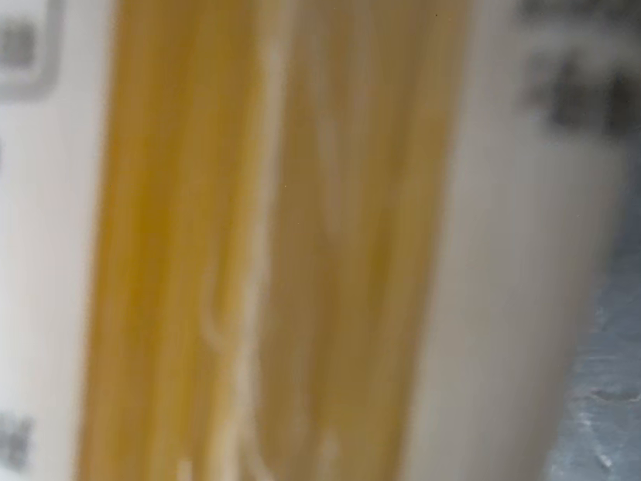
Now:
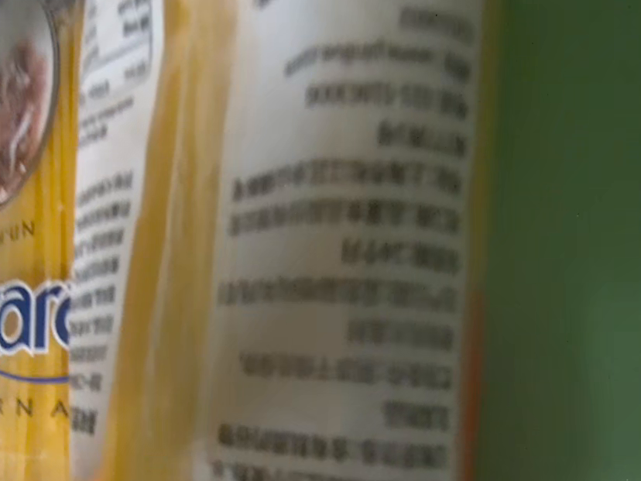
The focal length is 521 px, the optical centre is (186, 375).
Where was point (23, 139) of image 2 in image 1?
out of view
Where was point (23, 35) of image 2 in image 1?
out of view
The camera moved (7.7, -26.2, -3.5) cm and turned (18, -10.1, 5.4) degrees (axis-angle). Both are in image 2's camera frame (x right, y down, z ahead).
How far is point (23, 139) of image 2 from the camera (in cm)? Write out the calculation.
Match in image 1: out of view, so can't triangulate
Depth by eye ≈ 13.6 cm
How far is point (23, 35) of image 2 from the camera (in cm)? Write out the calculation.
Match in image 1: out of view, so can't triangulate
Depth by eye ≈ 13.8 cm
